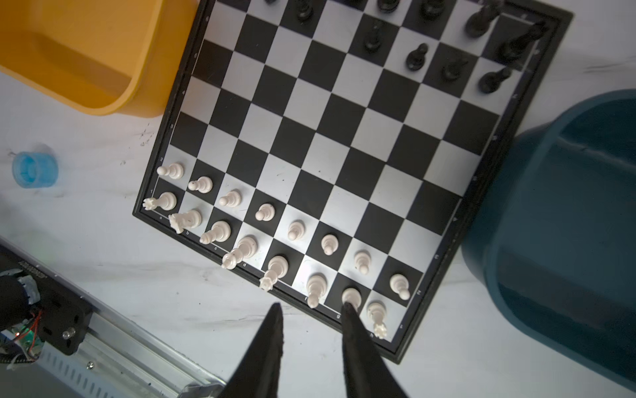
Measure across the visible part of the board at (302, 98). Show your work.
Actual span ≈ 31.3 cm
Edge pixels: (188, 42), (486, 189)
Apparent span = √((486 − 188)² + (189 − 42)²) = 332 px
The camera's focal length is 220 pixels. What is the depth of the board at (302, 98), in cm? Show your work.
Distance = focal length × actual span ÷ apparent span = 220 × 31.3 ÷ 332 = 20.7 cm
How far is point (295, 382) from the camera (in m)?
0.252
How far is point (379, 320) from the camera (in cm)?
19.8
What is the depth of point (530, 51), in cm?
18.4
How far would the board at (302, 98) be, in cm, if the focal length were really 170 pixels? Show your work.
Distance = focal length × actual span ÷ apparent span = 170 × 31.3 ÷ 332 = 16.0 cm
